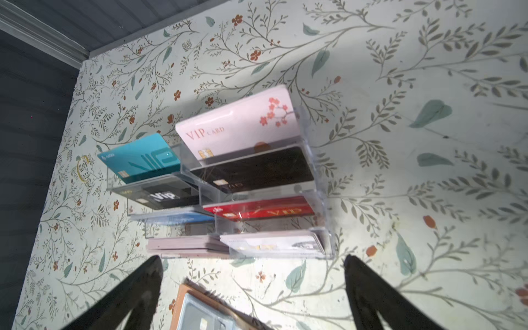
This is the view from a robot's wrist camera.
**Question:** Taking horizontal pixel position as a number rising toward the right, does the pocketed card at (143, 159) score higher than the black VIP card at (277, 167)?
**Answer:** no

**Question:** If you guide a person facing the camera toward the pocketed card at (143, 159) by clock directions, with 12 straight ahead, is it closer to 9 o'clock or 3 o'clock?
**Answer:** 3 o'clock

